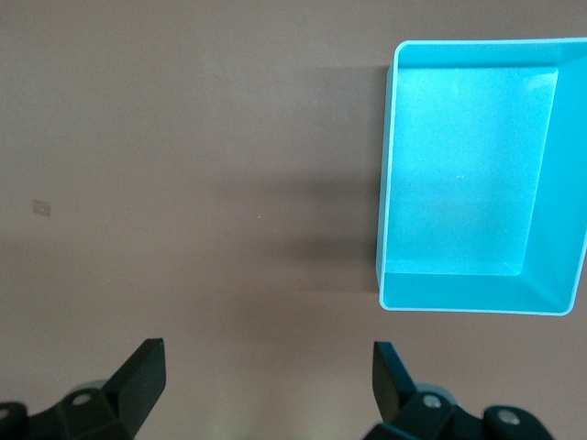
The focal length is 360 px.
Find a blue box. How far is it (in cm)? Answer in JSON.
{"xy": [483, 201], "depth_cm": 51.5}
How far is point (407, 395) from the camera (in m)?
0.113
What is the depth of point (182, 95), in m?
0.511
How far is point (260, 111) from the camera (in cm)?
50.8
